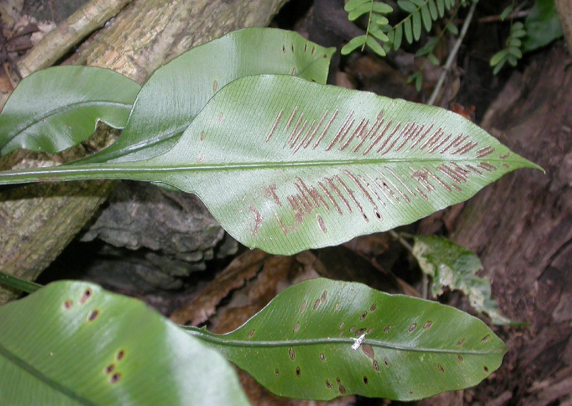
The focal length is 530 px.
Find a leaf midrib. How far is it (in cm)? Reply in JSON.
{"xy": [329, 340], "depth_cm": 24.1}
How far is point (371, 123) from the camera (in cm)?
21.6
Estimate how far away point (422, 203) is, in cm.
21.4
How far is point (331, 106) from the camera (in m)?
0.217
